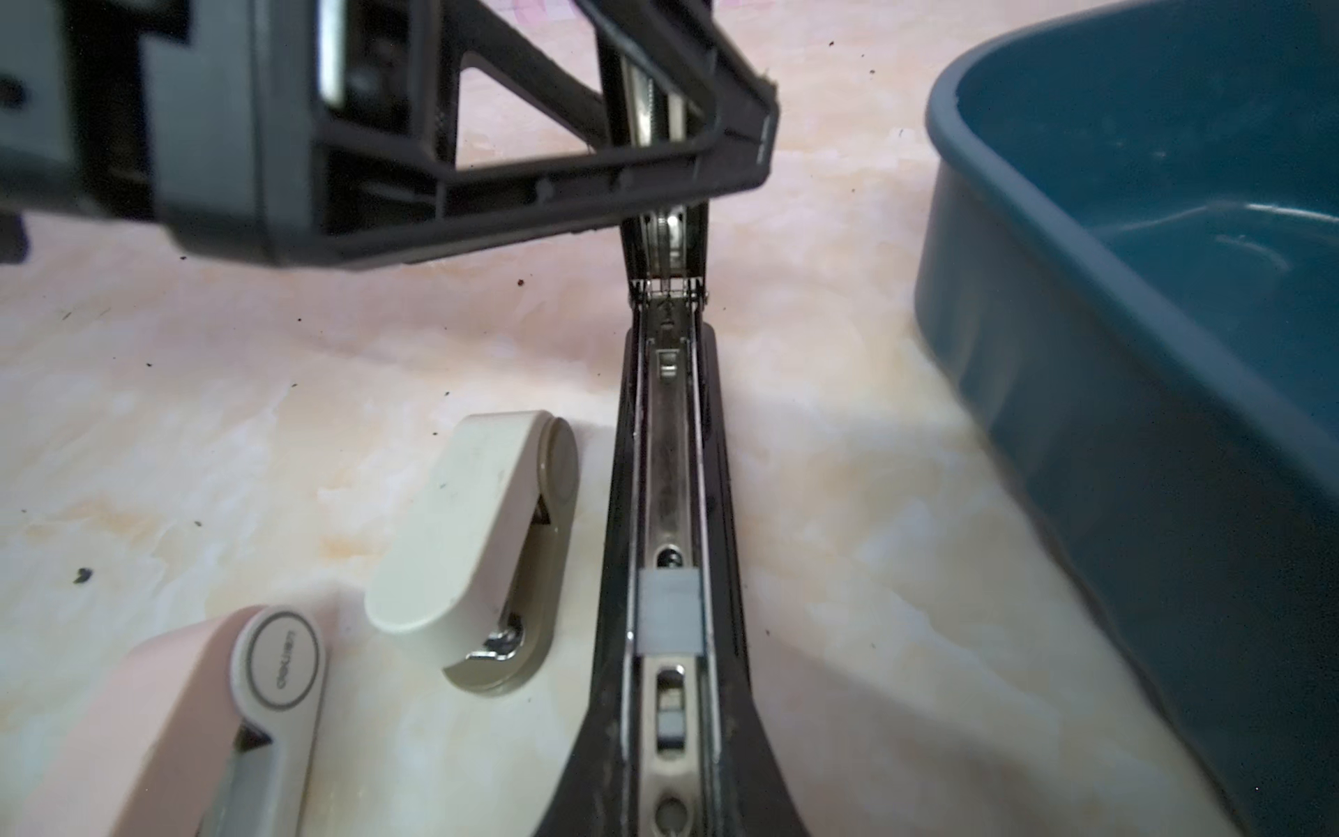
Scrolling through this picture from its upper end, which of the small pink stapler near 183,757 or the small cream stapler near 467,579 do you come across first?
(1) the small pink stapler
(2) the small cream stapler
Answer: (2) the small cream stapler
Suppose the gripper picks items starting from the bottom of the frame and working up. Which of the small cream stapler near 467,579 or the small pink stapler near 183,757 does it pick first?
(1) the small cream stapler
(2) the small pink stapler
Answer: (2) the small pink stapler
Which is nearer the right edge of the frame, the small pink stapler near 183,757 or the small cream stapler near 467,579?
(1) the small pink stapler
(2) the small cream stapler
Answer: (2) the small cream stapler
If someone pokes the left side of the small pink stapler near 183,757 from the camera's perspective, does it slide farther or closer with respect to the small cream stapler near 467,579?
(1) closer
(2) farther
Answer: (1) closer
